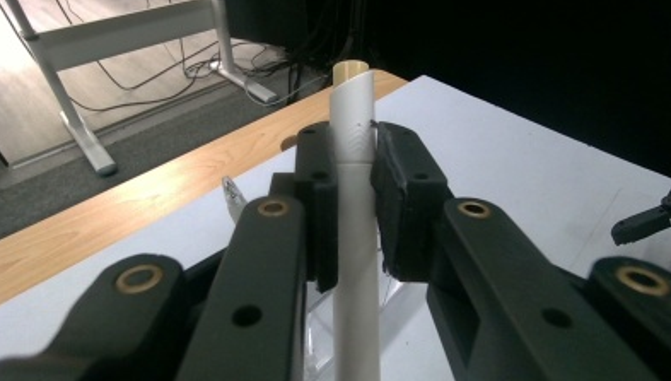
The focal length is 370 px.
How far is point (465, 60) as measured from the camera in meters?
1.172

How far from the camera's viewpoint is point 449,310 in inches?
3.13

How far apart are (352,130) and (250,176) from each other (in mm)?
313

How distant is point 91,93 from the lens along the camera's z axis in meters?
1.705

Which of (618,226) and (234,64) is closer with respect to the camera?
(618,226)

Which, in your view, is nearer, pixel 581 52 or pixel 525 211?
pixel 525 211

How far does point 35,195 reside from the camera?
3.979 ft

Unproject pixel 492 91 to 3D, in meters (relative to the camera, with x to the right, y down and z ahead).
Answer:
(0.476, -0.301, 1.131)

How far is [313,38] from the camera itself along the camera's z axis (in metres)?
1.768

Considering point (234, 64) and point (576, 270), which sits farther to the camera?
point (234, 64)

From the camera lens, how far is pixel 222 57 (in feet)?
5.908

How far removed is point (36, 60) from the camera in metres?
1.287

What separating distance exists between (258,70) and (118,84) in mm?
681

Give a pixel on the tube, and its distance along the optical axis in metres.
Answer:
(354, 216), 0.102 metres

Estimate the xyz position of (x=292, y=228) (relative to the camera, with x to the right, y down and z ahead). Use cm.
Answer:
(-0.8, 0.7, 7.3)

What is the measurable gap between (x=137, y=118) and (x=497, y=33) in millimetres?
1417

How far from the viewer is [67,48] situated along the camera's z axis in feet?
4.313

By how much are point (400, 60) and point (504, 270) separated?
1.458 m
